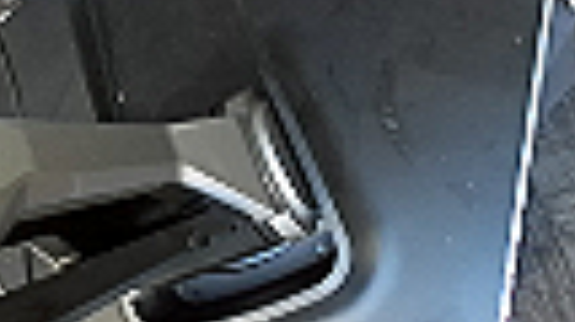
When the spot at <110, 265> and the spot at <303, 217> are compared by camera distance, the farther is the spot at <303, 217>.
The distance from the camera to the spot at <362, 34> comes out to 0.414 m.
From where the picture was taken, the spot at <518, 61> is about 0.381 m away.
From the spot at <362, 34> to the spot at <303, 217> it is 0.169 m.
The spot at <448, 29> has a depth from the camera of 0.396 m.
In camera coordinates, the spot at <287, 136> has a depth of 0.387 m.
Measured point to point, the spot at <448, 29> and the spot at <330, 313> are 0.254 m apart.
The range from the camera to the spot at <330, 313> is 0.405 m.
